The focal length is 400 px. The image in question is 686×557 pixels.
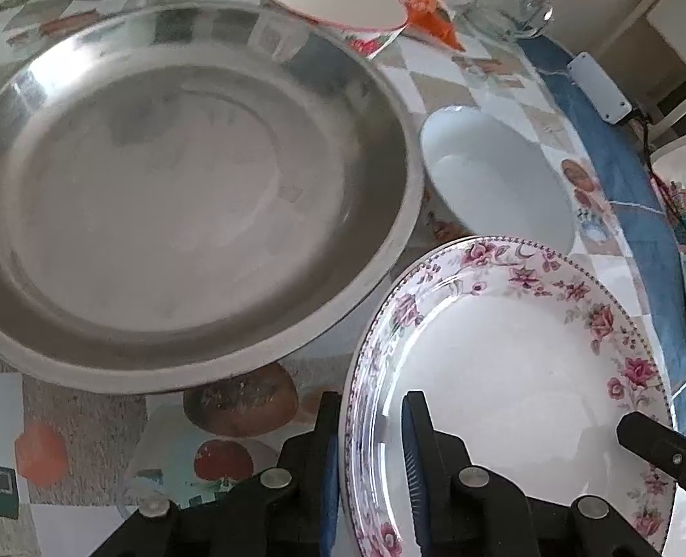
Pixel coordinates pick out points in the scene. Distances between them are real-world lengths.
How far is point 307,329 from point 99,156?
0.148 metres

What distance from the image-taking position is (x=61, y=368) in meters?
0.096

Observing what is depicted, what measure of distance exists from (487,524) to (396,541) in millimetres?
66

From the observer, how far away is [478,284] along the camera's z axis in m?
0.163

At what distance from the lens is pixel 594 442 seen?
15.3cm

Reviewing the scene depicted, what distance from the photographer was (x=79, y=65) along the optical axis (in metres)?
0.171

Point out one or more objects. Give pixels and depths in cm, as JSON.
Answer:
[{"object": "steel pan", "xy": [177, 188], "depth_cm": 17.6}, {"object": "floral plate", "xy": [524, 375], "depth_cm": 15.7}]

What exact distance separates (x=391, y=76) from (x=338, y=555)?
34.3cm

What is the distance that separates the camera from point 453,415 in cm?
14.1

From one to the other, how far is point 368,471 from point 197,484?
85 millimetres

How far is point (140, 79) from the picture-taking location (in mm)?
196

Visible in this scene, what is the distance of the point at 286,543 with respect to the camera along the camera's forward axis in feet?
0.203

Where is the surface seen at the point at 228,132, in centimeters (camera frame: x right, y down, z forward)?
(-6.3, -7.9, 19.7)

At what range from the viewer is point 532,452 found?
143 mm

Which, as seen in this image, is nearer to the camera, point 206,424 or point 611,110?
point 206,424

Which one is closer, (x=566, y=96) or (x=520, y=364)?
(x=520, y=364)

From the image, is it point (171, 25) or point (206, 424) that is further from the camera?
point (171, 25)

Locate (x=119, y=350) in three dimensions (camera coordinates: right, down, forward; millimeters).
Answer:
(-82, 25, 126)
